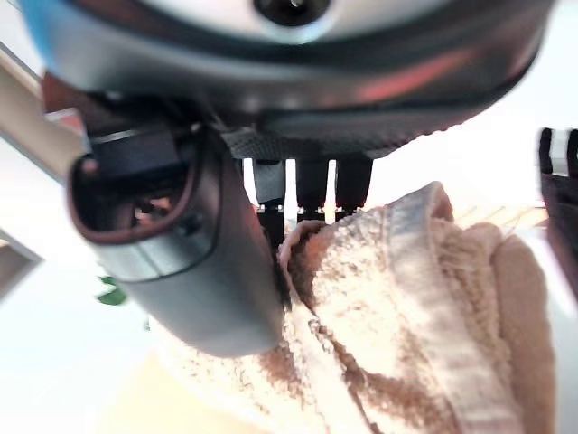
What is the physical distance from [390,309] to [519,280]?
47mm

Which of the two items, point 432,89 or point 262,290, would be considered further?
point 262,290

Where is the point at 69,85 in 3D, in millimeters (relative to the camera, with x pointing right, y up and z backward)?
(-43, 28, -55)

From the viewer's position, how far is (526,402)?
8.4cm

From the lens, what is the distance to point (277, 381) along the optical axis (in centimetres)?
10.8

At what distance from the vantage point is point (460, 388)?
0.282 feet

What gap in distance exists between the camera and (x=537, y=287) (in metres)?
0.10

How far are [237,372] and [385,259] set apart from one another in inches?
2.84

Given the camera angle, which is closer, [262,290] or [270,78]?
[270,78]

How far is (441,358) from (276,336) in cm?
5.7

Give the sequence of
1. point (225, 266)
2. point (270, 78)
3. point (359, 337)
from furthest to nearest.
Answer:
point (359, 337) → point (225, 266) → point (270, 78)

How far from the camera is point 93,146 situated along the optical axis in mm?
57

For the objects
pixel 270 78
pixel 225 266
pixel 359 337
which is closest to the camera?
pixel 270 78

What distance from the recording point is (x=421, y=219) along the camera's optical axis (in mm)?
95

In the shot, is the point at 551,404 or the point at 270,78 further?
the point at 551,404

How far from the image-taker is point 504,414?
82mm

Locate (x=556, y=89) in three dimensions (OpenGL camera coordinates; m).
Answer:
(0.496, 0.250, -0.488)

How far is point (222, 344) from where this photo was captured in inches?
3.67

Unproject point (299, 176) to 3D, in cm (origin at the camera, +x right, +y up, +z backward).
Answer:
(0.5, 2.0, -11.3)

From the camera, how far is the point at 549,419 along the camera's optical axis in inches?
3.29

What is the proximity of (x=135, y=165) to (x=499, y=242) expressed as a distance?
0.12 meters

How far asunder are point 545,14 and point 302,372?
0.382 feet
